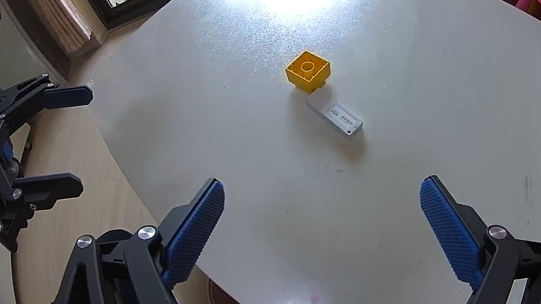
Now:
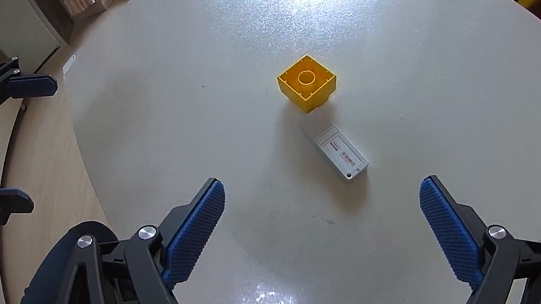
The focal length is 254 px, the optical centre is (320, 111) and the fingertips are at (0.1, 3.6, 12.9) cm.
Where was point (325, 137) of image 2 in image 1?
[327, 107]
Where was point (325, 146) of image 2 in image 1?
[328, 113]
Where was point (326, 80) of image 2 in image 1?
[322, 66]
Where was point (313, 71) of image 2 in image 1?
[311, 61]
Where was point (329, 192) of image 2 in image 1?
[335, 147]
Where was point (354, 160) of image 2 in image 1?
[351, 120]
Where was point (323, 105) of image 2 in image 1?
[322, 86]
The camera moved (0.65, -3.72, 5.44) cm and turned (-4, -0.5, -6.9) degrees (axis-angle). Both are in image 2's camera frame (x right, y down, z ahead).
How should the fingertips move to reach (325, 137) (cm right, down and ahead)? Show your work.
In image 1: (327, 107)
Lens distortion: small
Without the rotation = (327, 107) rotated by (4, 0.5, 6.9) degrees = (331, 90)
Disparity in y = 90 - 137 = -47 px
Pixels from centre = 90 - 111 = -21 px
Depth = (focal length * move down - pixels from centre * move ahead) / disparity = (254 * (-3.72) - (-21) * 5.44) / (-47) = (-944.88 - (-114.24)) / (-47) = -830.64 / (-47) = 17.7 cm
Right of the camera = (x - centre x) * depth / focal length = (325 - 320) * 17.7 / 254 = 0.3 cm
Down from the camera = (y - centre y) * depth / focal length = (137 - 111) * 17.7 / 254 = 1.8 cm
Offset = (right, down, depth) - fingertips = (0.3, 1.8, 17.7) - (0.1, 3.6, 12.9) = (0.2, -1.8, 4.8) cm
Between the fingers? no
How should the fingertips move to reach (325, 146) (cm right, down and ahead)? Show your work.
In image 1: (328, 113)
Lens distortion: small
Without the rotation = (328, 113) rotated by (4, 0.5, 6.9) degrees = (331, 96)
Disparity in y = 96 - 146 = -50 px
Pixels from centre = 96 - 111 = -15 px
Depth = (focal length * move down - pixels from centre * move ahead) / disparity = (254 * (-3.72) - (-15) * 5.44) / (-50) = (-944.88 - (-81.6)) / (-50) = -863.28 / (-50) = 17.3 cm
Right of the camera = (x - centre x) * depth / focal length = (325 - 320) * 17.3 / 254 = 0.3 cm
Down from the camera = (y - centre y) * depth / focal length = (146 - 111) * 17.3 / 254 = 2.4 cm
Offset = (right, down, depth) - fingertips = (0.3, 2.4, 17.3) - (0.1, 3.6, 12.9) = (0.2, -1.2, 4.4) cm
Between the fingers? no
